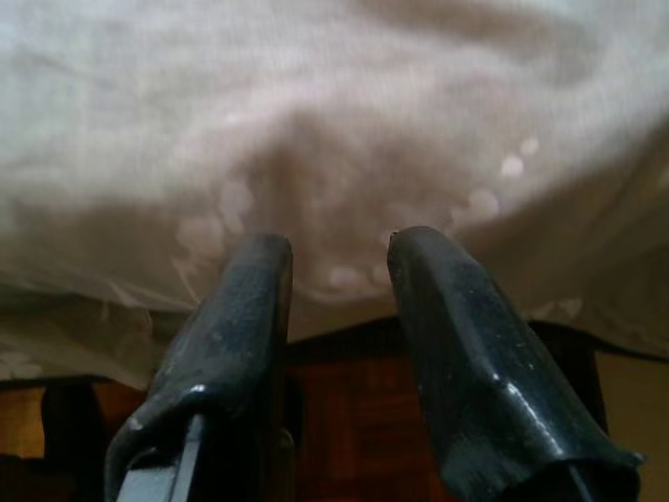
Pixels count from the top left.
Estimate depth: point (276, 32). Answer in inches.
~5.5 in.
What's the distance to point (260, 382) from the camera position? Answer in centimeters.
~5.6 cm.
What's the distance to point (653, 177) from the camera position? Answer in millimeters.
~141 mm.
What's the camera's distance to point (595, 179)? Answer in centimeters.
~13.9 cm.
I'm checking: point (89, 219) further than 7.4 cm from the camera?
Yes.
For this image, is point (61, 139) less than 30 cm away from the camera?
Yes.
